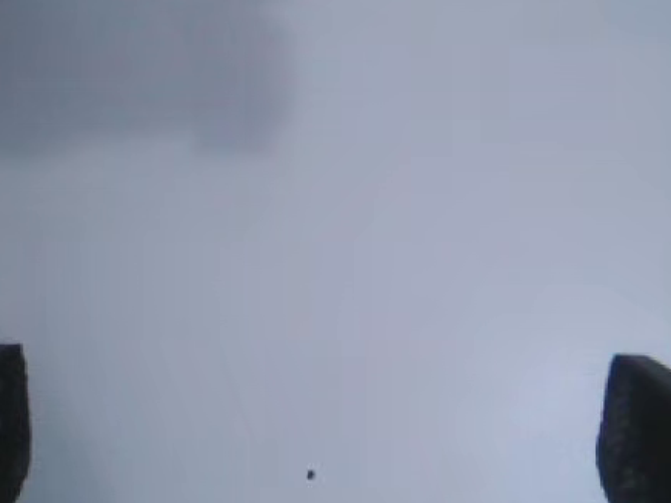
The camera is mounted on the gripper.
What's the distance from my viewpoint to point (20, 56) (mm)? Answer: 268
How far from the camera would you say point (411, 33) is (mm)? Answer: 271
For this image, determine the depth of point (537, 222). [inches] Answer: 11.0
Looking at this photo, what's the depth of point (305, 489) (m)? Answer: 0.284
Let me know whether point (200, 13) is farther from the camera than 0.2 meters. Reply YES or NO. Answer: YES
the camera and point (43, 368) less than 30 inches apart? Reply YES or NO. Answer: YES
